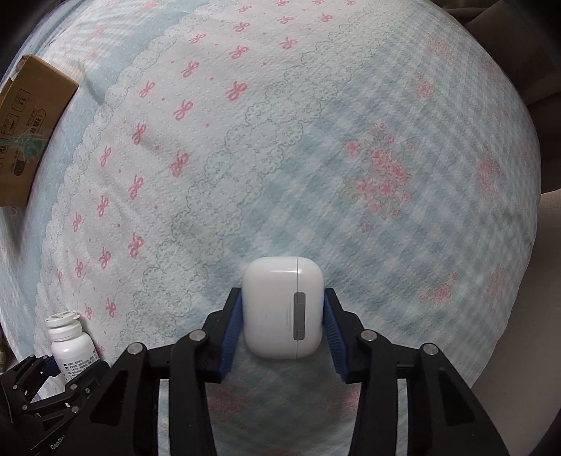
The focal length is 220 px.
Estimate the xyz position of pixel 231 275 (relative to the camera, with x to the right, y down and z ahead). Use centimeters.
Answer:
(-2.8, 2.0, 12.0)

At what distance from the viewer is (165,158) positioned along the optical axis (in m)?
0.116

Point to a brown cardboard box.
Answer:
(27, 129)

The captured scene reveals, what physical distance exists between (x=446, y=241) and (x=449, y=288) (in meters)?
0.035

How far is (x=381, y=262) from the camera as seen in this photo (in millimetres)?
119

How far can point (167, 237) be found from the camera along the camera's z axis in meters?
0.119

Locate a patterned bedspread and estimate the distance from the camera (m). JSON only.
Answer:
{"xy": [280, 140], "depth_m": 0.116}

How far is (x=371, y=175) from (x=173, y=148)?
0.124 meters

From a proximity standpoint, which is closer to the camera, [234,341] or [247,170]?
[234,341]

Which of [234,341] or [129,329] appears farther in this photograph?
[129,329]

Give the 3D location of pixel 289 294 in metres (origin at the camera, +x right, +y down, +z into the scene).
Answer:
(0.004, 0.026, 0.101)

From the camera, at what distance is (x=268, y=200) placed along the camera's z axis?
0.386ft

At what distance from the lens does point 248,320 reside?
10.5 cm

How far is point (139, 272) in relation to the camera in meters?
0.119

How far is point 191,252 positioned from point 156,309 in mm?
49

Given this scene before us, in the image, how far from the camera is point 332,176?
0.384 ft

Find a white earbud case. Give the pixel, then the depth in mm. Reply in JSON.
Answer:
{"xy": [282, 309], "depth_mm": 101}

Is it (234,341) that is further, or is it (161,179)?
(161,179)

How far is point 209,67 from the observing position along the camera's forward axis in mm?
111

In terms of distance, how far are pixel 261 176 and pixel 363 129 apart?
7.1 centimetres
